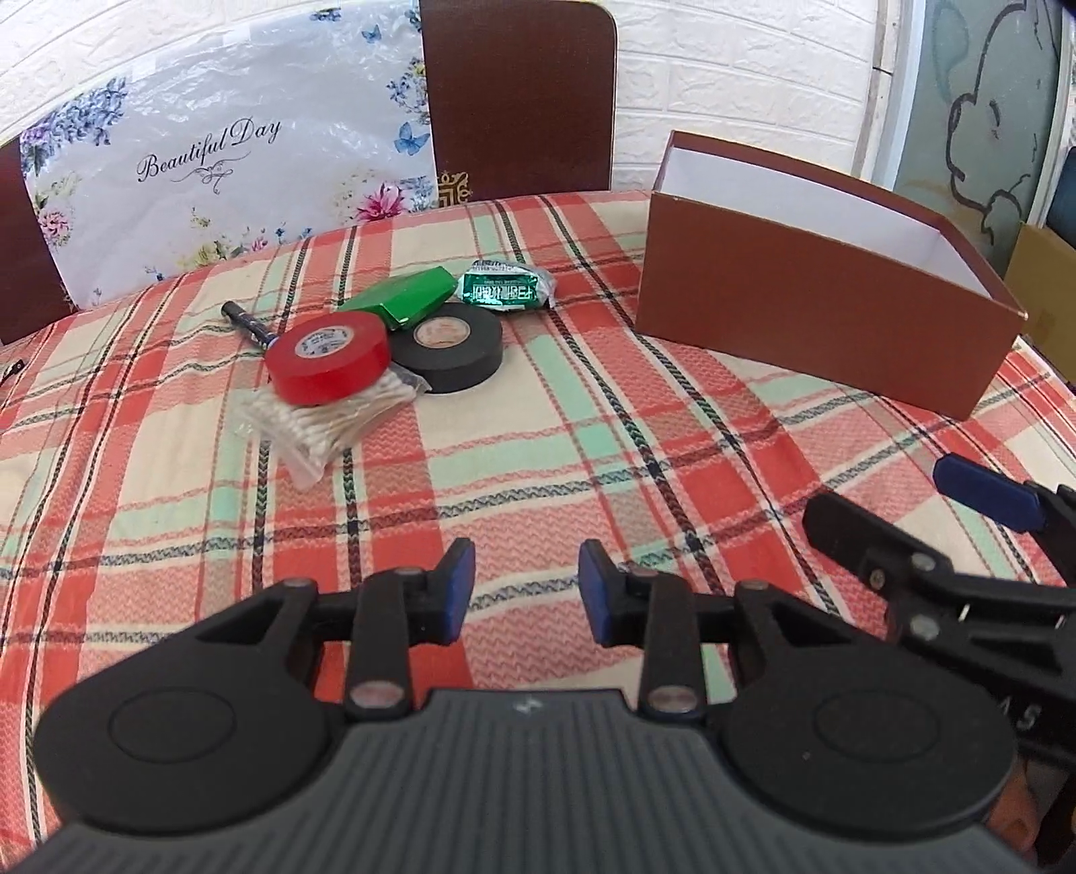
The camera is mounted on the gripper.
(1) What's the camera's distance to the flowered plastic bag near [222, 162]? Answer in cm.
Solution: About 38.7 centimeters from the camera.
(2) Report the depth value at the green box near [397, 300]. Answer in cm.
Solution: Around 29.5 centimeters.
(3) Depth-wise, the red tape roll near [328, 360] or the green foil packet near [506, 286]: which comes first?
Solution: It looks like the red tape roll is nearer.
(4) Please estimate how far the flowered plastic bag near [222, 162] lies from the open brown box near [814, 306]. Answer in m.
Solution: That's roughly 0.538 meters.
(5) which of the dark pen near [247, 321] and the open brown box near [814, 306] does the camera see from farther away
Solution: The dark pen, by depth.
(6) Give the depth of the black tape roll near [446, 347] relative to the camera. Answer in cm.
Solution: Depth: 29.5 centimeters.
